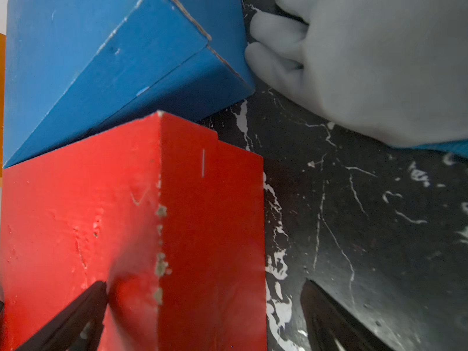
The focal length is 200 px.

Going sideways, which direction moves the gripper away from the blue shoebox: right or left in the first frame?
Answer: right
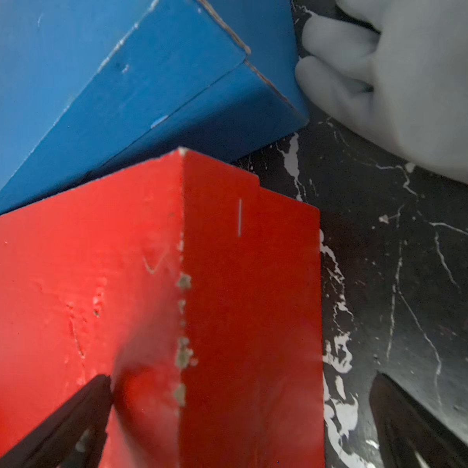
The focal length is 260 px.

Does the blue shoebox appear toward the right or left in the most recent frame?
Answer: left
